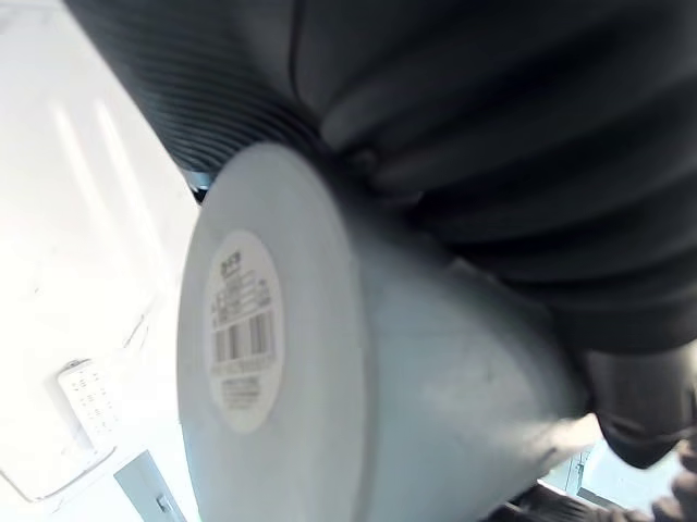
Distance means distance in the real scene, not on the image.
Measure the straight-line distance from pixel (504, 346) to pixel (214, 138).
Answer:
Roughly 3.0 inches.
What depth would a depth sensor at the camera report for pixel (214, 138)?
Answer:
Somewhere near 2.9 inches.
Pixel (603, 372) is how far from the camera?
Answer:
2.8 inches or so.
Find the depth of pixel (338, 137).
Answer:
Somewhere near 2.4 inches.
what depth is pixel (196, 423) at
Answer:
Somewhere near 3.7 inches.
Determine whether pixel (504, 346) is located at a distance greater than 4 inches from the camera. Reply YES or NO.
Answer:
NO
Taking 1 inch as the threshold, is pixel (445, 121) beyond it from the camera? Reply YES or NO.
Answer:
YES
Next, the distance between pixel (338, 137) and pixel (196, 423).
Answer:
They're about 3.4 inches apart.
